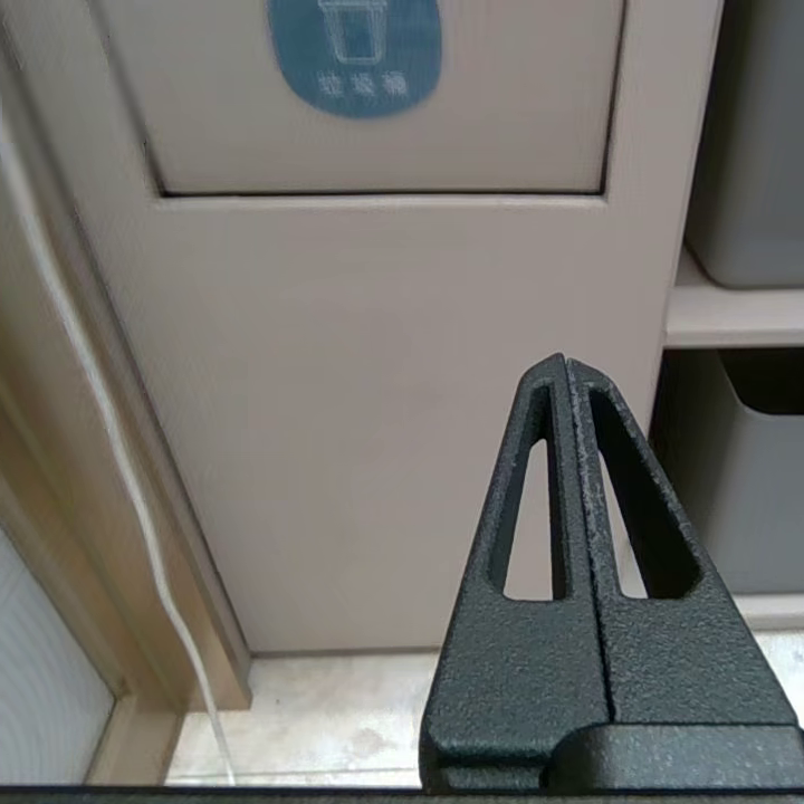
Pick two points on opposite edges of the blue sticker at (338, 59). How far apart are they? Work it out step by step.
Actual span ≈ 10.0 cm
Endpoints: (277, 59), (441, 59)
Apparent span = 441 - 277 = 164 px
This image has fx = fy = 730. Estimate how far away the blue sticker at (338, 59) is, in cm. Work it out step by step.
Distance = focal length * actual span / apparent span = 730 * 10.0 / 164 = 44.5 cm
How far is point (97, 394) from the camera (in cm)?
49.4
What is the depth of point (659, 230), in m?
0.515
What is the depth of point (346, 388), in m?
0.596
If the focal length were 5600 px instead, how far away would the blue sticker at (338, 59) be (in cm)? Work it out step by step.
Distance = focal length * actual span / apparent span = 5600 * 10.0 / 164 = 341.5 cm
